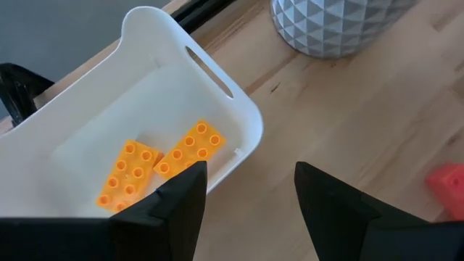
Prompt: Would the red-orange block at (445, 180) survive a crop that discards the right half of the image? Answer in JSON.
Response: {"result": "no"}

Prompt: Would a small pan to the right move the white tray at (142, 97) closer to the edge of the picture? Answer in JSON.
Response: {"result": "yes"}

Prompt: A tray lid slides in from the camera's right side. Which is hidden last: the yellow-orange block at (131, 175) or the red-orange block at (445, 180)? Answer in JSON.
Response: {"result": "the yellow-orange block"}

